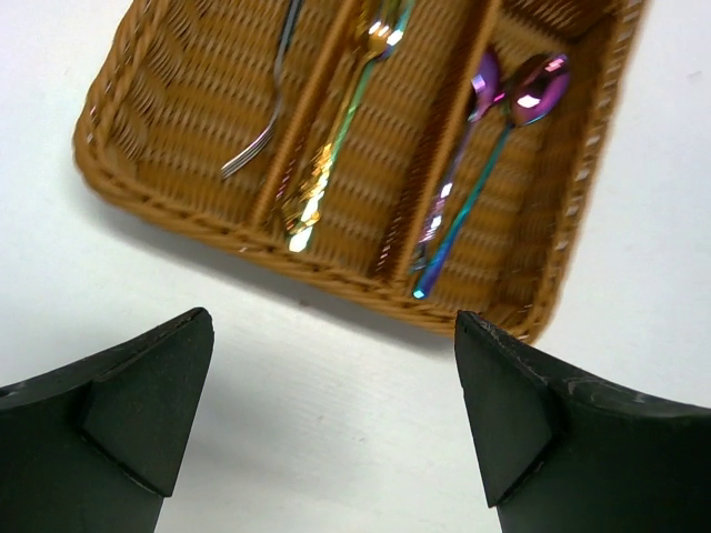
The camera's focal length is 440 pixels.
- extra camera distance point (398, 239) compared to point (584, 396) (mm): 197
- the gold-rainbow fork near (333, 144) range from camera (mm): 299
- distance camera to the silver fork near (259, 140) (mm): 280
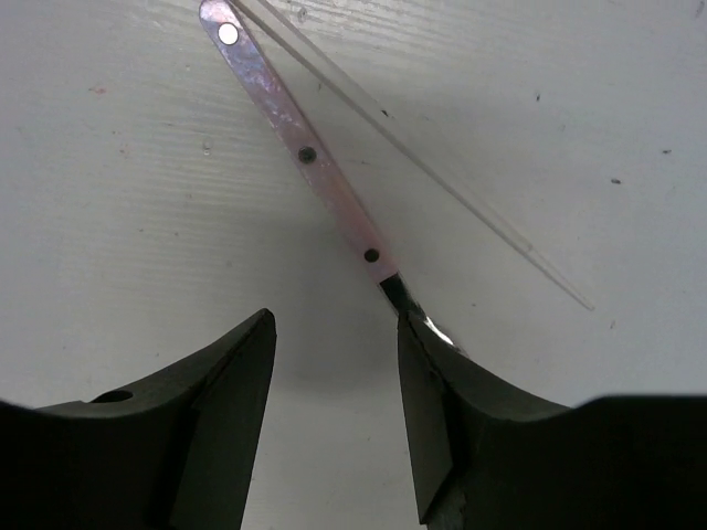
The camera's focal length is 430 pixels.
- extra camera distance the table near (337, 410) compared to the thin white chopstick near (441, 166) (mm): 51
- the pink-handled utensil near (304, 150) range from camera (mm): 166
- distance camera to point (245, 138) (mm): 162
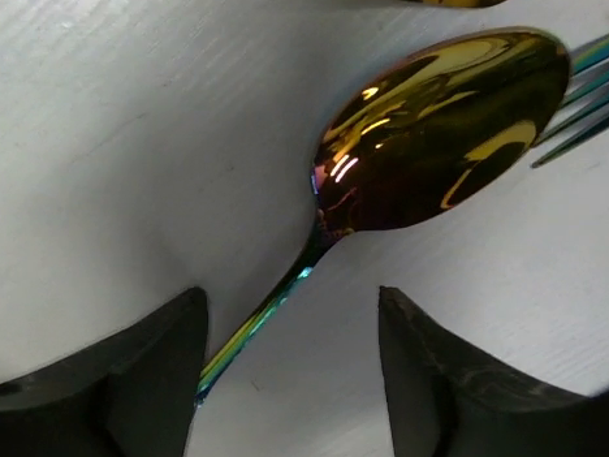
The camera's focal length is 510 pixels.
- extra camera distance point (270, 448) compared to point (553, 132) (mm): 48
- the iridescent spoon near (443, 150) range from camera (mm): 124
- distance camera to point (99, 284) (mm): 143
